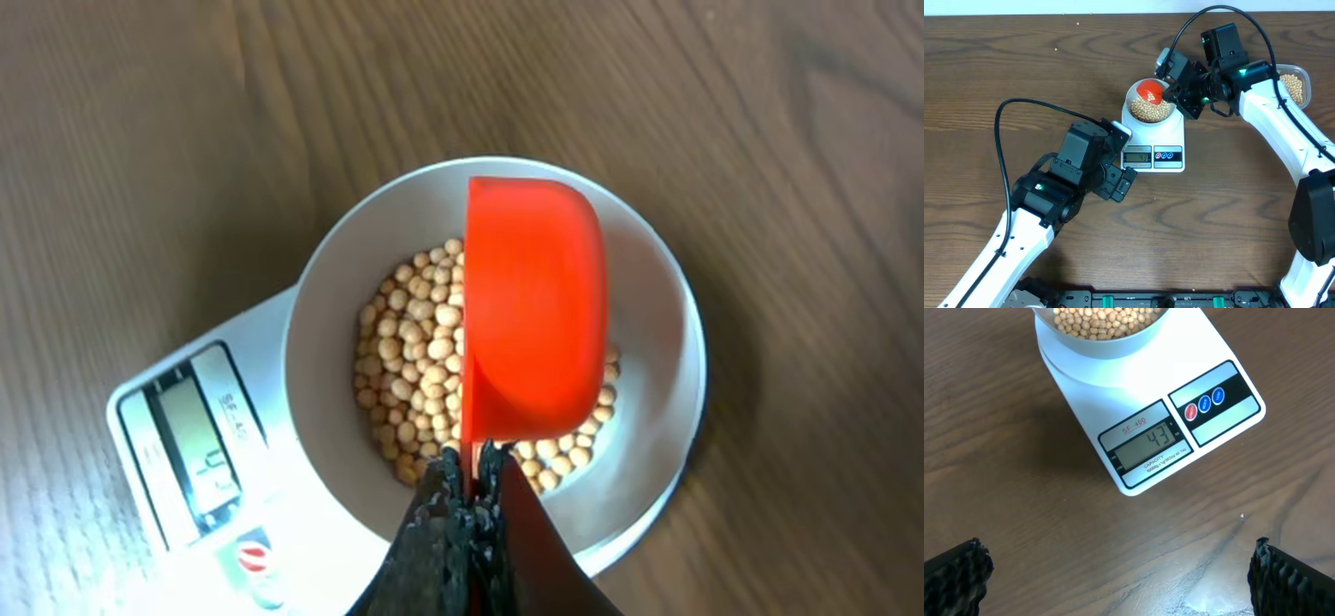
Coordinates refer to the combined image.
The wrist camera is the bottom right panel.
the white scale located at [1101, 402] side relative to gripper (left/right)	Left
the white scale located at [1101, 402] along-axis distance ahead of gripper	17.4 centimetres
